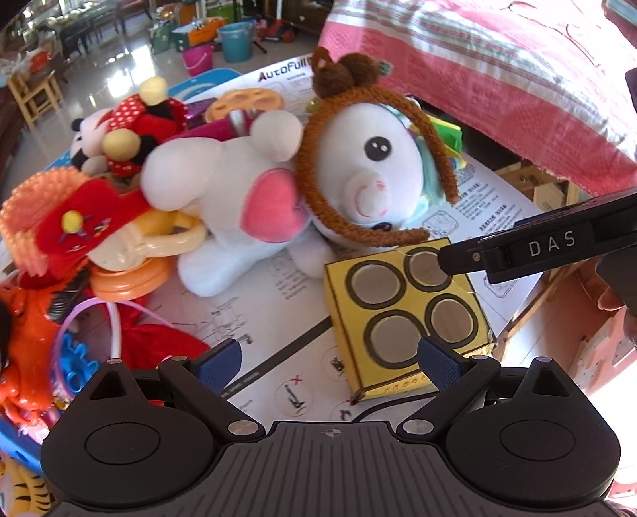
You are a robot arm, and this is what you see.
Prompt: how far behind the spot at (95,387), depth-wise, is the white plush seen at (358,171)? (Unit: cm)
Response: 13.8 centimeters

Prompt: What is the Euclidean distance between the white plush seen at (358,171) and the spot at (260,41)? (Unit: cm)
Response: 215.4 centimeters

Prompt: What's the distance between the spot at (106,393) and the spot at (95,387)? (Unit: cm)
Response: 0.5 centimeters

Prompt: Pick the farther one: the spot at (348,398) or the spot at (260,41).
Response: The spot at (260,41)

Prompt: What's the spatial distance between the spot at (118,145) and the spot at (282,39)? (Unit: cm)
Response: 202.4 centimeters

